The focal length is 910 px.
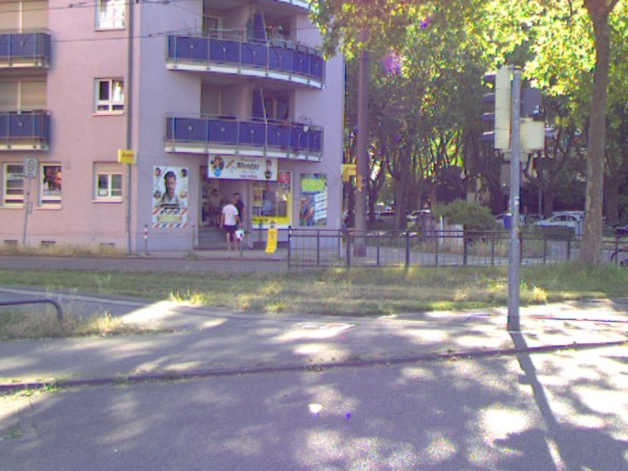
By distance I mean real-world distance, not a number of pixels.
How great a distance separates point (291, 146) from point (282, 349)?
24.7 metres

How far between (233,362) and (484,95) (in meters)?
5.52

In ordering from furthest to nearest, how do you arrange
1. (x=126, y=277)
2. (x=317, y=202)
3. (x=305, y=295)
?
(x=317, y=202)
(x=126, y=277)
(x=305, y=295)

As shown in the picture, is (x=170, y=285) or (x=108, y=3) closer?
(x=170, y=285)

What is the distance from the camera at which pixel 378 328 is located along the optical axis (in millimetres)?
11492

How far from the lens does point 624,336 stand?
11351 mm

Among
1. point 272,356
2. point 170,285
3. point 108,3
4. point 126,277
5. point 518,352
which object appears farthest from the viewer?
point 108,3

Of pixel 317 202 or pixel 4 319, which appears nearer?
pixel 4 319

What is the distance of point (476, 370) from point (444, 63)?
33301 mm

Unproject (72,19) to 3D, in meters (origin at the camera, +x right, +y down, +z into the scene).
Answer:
(-8.18, -7.12, 31.61)

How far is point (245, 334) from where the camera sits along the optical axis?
1132 centimetres

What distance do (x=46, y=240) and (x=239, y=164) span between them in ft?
24.5

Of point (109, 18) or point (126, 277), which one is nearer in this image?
point (126, 277)

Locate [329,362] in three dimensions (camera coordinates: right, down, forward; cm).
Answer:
(17, 125, 937)

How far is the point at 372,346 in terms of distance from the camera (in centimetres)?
1006

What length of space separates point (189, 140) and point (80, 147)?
3663 millimetres

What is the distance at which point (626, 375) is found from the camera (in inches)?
337

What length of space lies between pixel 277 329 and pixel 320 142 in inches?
983

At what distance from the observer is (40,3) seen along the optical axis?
32827 millimetres

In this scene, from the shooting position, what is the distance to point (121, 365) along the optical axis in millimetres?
8969

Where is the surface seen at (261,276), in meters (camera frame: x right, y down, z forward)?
(-1.06, 0.81, 19.09)

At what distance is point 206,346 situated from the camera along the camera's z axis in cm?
1021

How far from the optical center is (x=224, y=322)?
1253cm
